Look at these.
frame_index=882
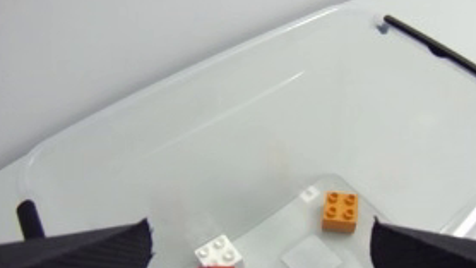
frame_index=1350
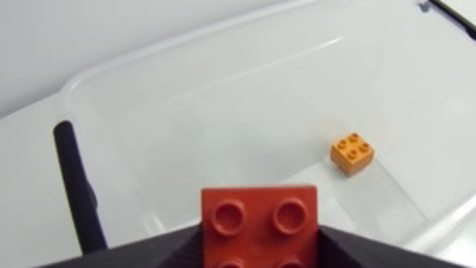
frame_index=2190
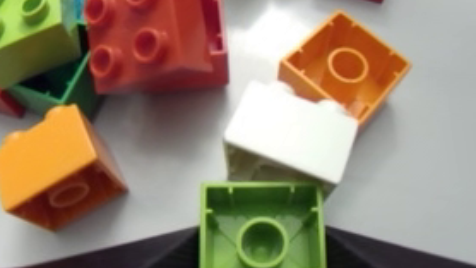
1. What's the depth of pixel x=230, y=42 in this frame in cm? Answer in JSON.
{"value_cm": 14.7}
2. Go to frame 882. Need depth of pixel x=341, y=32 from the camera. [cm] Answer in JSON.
{"value_cm": 30.0}
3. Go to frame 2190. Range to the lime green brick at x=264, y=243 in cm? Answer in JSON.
{"value_cm": 10.7}
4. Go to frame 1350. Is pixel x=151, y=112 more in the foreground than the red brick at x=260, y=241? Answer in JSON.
{"value": false}
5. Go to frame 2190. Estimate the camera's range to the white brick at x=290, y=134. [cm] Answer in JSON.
{"value_cm": 9.8}
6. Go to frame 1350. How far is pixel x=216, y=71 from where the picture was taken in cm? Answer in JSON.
{"value_cm": 26.5}
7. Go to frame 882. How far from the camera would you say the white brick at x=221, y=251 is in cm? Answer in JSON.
{"value_cm": 32.6}
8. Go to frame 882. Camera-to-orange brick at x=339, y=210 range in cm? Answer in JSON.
{"value_cm": 34.1}
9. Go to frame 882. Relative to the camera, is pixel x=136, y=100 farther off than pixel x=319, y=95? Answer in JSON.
{"value": false}
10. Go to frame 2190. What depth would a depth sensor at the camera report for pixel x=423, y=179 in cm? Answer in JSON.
{"value_cm": 12.3}
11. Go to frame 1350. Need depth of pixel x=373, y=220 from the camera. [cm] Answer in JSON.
{"value_cm": 34.0}
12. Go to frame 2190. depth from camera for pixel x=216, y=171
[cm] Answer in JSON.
{"value_cm": 12.6}
